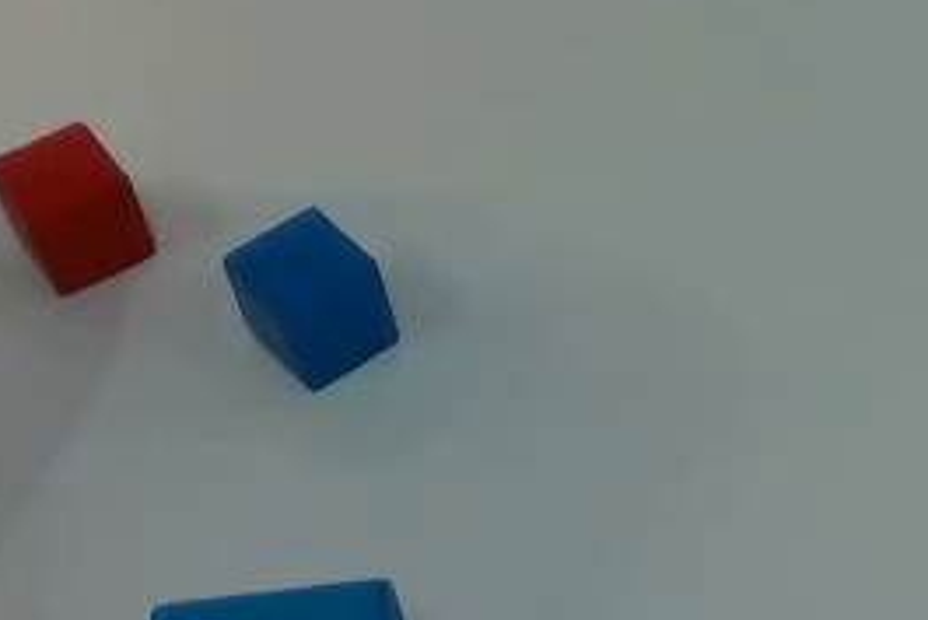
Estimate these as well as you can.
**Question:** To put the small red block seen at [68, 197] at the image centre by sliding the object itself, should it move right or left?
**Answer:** right

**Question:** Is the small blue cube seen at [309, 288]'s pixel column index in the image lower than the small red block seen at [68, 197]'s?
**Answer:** no

